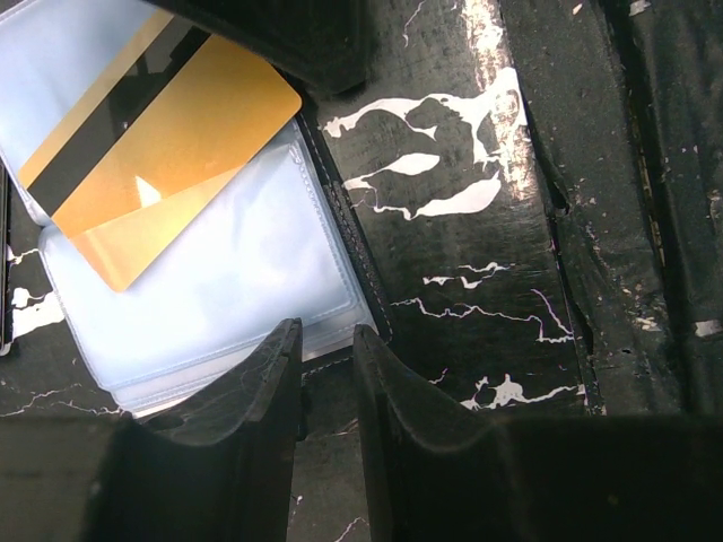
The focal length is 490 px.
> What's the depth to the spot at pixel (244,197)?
14.7 centimeters.
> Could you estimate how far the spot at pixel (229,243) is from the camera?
14.9 centimeters.
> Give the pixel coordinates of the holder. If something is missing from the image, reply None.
(235,271)
